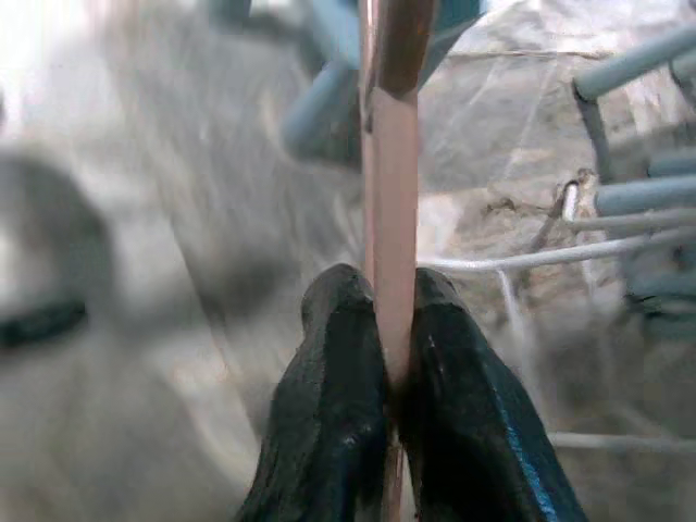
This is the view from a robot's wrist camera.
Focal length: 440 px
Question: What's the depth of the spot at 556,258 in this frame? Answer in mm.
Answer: approx. 742mm

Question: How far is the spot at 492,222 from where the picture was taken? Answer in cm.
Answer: approx. 101.2cm

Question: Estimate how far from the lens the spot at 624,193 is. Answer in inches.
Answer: approx. 42.7in

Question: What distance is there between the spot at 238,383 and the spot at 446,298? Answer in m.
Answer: approx. 0.753m

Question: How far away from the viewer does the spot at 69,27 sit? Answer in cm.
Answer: approx. 69.7cm

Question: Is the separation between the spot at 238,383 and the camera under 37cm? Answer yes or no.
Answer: no

